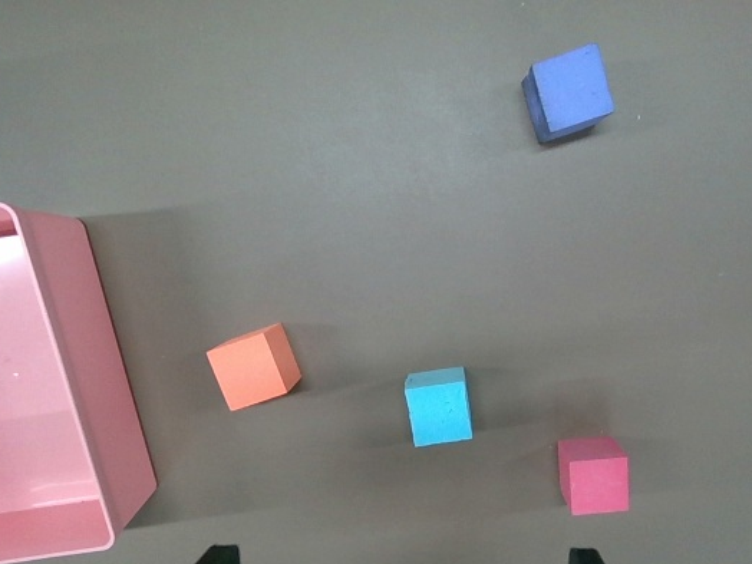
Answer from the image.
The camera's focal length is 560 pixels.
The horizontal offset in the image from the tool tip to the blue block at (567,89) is 11.7 centimeters right.
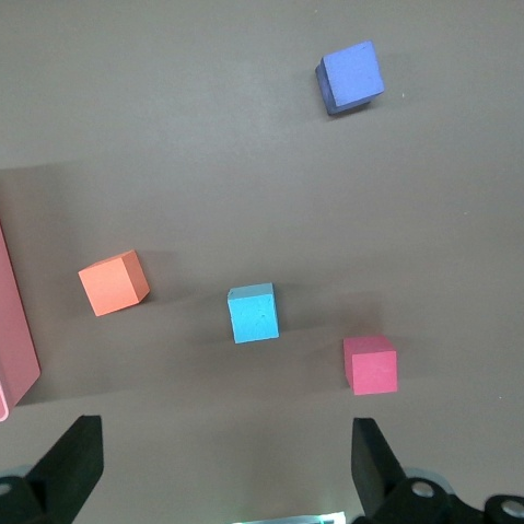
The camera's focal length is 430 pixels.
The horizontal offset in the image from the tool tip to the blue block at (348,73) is 11.5 centimeters right.
